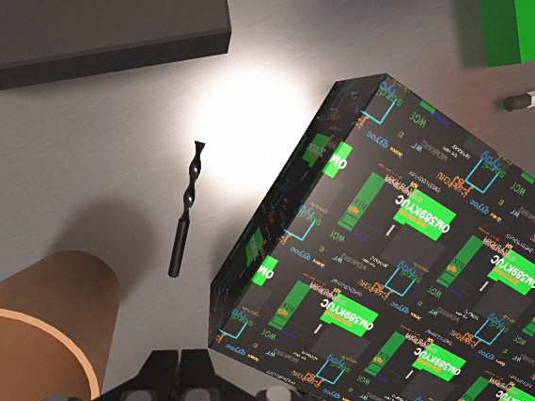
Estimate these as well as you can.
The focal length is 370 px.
the cup at (22, 354) fingertip range (cm) = 14.3
tool-frame planar gripper move to the surface at (249, 35) (cm) = right 2.5 and up 9.7
the box at (394, 273) sideways distance from gripper (cm) = right 8.2
the block at (71, 39) in-plane TCP correction (cm) = left 3.7 and up 8.5
the drill bit forward distance from tips along the gripper's pointing direction (cm) = 11.8
TCP line-up move for the surface at (406, 56) (cm) = right 10.4 and up 8.9
